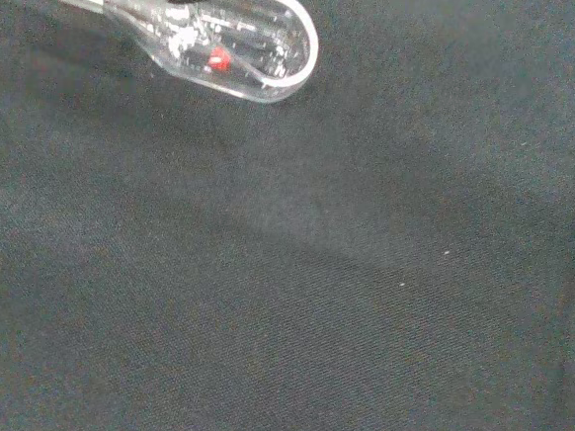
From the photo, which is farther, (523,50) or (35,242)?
(523,50)

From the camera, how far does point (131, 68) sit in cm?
20.9

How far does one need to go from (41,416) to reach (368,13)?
180mm

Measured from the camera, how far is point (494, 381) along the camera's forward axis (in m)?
0.194

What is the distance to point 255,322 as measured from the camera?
0.615 ft

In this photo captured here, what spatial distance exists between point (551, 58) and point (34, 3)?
0.195 meters

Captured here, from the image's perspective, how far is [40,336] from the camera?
17.6 cm

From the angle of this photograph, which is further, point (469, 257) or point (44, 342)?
point (469, 257)

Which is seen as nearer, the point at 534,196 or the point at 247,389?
the point at 247,389

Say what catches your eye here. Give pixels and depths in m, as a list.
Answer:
- weighing funnel [230, 38]: 0.208 m

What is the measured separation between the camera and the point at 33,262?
0.182m

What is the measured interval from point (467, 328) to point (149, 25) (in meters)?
0.146

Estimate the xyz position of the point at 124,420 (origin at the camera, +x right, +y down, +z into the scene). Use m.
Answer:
(-0.046, 0.058, 0.172)

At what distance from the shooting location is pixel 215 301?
0.615 feet

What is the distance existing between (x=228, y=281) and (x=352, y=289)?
0.040m

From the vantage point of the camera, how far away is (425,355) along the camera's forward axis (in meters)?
0.193

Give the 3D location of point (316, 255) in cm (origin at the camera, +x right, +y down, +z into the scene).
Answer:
(1.0, 1.3, 19.8)

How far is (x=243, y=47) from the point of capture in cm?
20.9
